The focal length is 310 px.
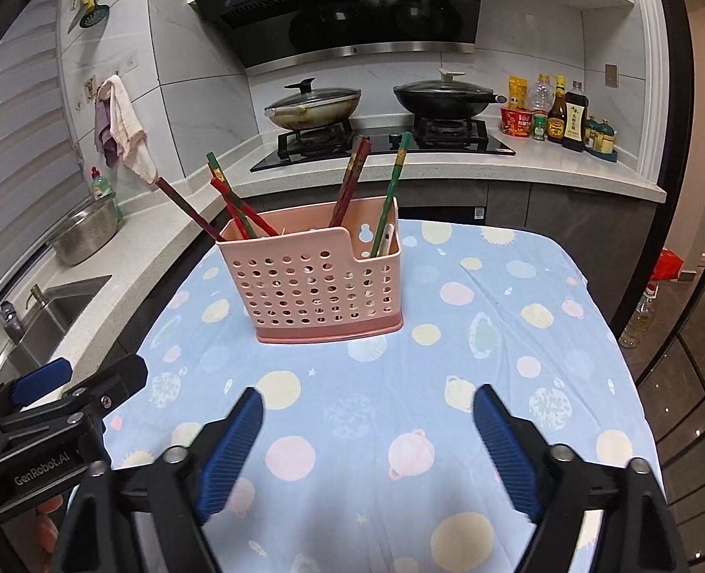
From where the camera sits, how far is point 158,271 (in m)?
0.509

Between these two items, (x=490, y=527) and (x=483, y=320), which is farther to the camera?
(x=483, y=320)

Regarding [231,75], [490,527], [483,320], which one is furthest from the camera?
[231,75]

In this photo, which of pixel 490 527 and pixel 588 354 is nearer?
pixel 490 527

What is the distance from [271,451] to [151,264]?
42.8cm

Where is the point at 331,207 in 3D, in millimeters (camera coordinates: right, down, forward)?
(-23, -86, 328)

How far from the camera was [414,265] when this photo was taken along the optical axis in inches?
18.06

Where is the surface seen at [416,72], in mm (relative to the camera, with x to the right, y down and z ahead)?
(238, -858, 987)

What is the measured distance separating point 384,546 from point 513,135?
122.6cm

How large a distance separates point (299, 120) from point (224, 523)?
0.954 m

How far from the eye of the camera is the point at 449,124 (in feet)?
2.821

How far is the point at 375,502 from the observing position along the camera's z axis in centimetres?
21.0

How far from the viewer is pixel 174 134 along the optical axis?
27.09 inches

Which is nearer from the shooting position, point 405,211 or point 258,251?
point 258,251

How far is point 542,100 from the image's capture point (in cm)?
88.0

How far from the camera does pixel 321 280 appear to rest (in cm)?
31.1

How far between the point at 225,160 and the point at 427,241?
816 mm

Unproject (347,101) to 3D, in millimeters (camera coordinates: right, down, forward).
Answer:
(-23, -575, 829)

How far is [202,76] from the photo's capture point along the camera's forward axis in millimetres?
752

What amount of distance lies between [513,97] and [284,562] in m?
1.441

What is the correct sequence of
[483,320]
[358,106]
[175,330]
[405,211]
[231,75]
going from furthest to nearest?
[358,106], [231,75], [405,211], [175,330], [483,320]

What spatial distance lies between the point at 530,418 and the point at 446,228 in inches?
13.49

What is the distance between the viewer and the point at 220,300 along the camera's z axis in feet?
1.465
